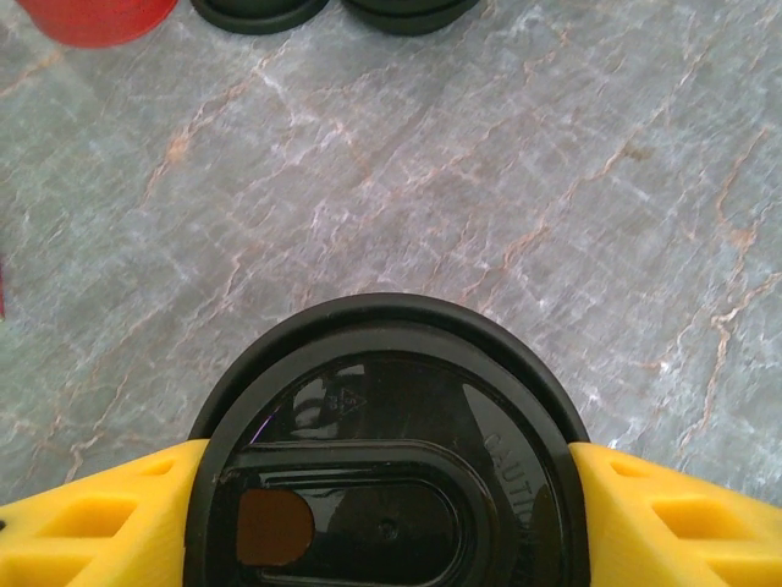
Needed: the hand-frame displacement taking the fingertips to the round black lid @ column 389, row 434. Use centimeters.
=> 0.0 cm to the left, then 0.9 cm up, then 0.0 cm forward
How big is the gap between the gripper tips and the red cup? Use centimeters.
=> approximately 29.3 cm
